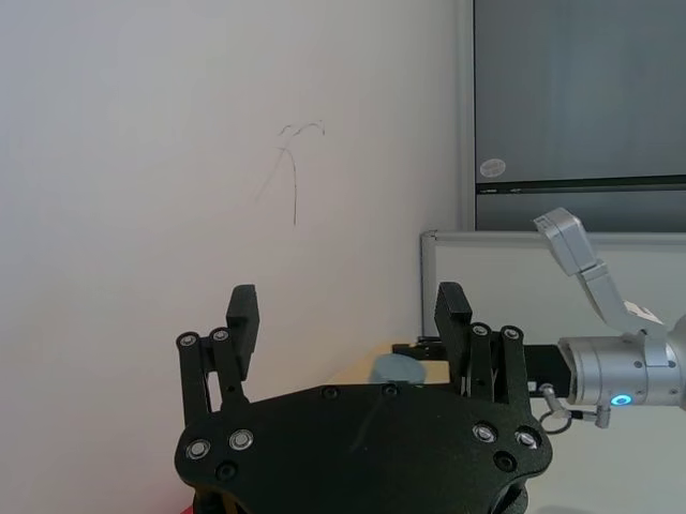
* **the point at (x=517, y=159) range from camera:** 105.9 cm
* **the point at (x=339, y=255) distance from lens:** 70.6 cm
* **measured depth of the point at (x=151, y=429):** 44.2 cm
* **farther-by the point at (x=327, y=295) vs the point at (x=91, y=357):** 29.7 cm
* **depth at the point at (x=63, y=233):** 36.1 cm
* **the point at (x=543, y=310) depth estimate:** 85.9 cm
